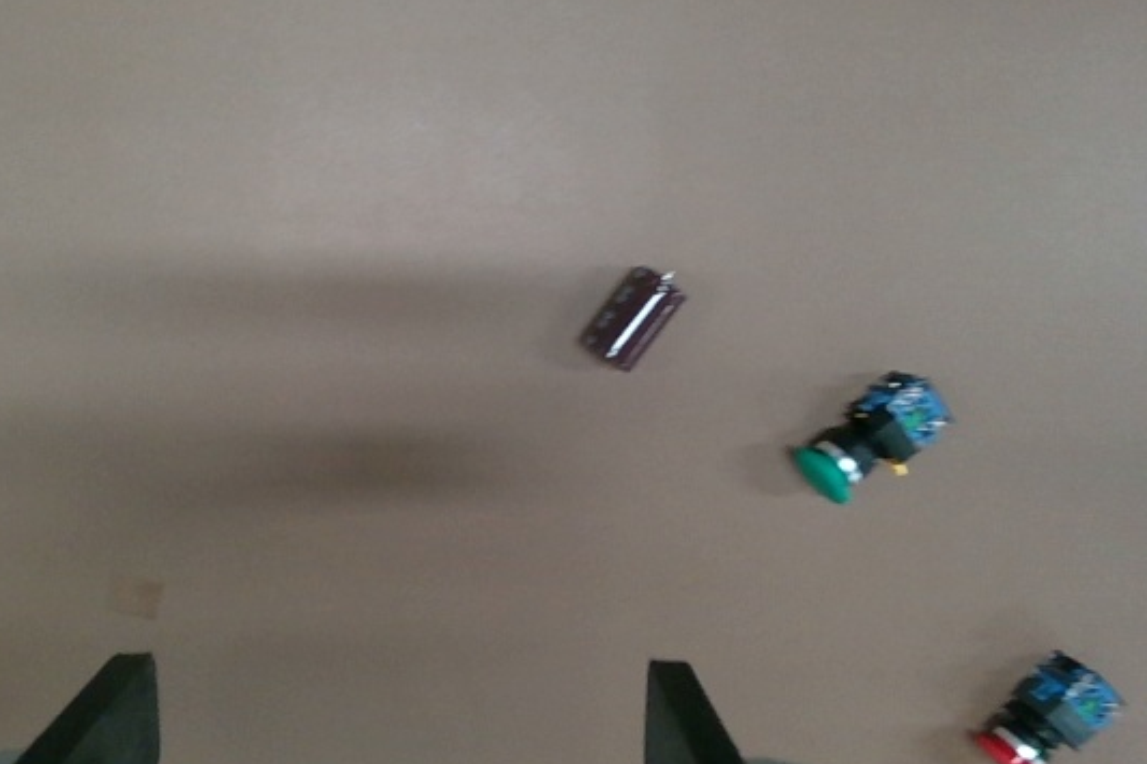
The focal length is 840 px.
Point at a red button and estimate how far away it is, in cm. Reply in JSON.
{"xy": [1042, 715], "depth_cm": 49.8}
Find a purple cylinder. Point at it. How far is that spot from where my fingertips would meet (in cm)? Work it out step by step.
Where the fingertips would meet: pixel (409, 676), depth ≈ 16.4 cm
Purple cylinder: pixel (631, 317), depth ≈ 43.3 cm
Ahead = object depth − fingertip depth = 43.3 − 16.4 = 26.9 cm
Right of the fingertips ≈ 9.8 cm
Down from the fingertips ≈ -8.9 cm
Total distance = √(ahead² + right² + down²) = √(26.9² + 9.8² + (-8.9)²) = 30.0 cm
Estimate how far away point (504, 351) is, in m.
0.456
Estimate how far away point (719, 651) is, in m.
0.499
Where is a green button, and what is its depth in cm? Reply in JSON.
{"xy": [870, 442], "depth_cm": 45.4}
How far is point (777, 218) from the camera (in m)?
0.451
